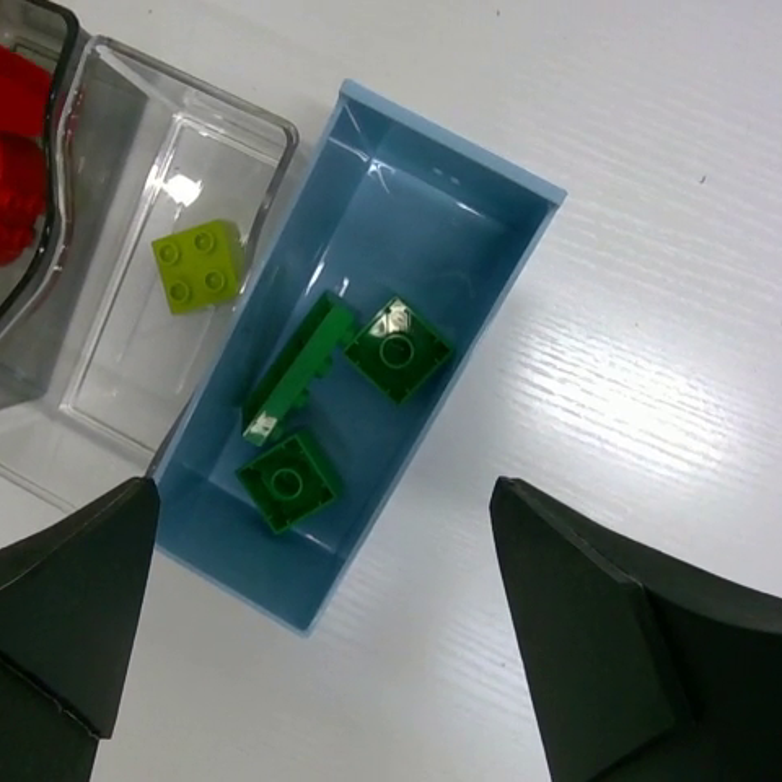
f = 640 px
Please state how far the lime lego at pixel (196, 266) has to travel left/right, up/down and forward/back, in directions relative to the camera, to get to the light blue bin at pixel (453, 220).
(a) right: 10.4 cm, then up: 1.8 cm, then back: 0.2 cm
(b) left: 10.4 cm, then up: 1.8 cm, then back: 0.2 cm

(a)

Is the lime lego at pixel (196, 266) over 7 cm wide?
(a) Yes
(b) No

(b)

